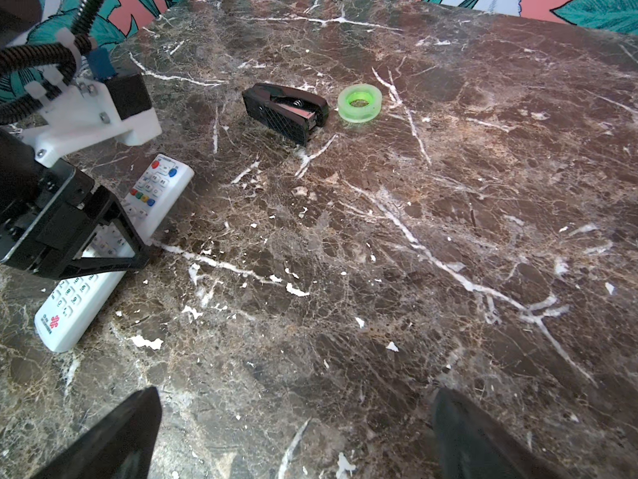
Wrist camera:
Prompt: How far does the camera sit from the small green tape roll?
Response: It's 34.6 cm away.

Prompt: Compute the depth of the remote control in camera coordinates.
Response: Roughly 21.8 cm from the viewpoint.

